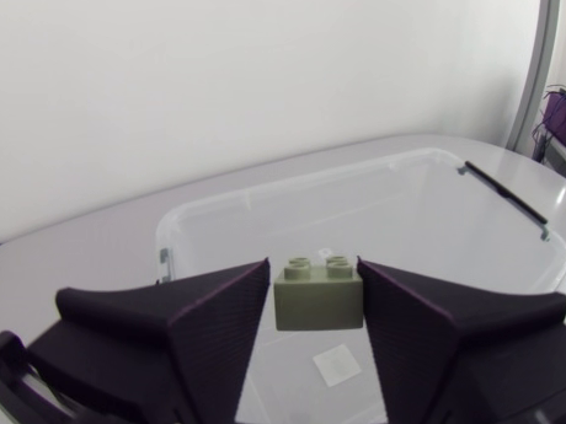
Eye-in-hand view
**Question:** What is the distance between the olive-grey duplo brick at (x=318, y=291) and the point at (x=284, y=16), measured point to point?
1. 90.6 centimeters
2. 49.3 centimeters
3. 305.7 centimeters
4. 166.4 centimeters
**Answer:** 2

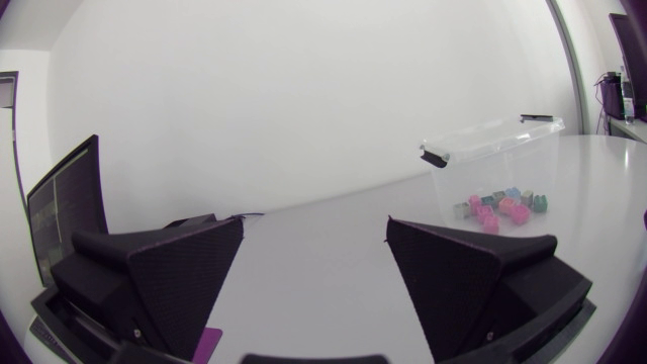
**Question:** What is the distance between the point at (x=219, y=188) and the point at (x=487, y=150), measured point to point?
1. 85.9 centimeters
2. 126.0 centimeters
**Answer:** 1

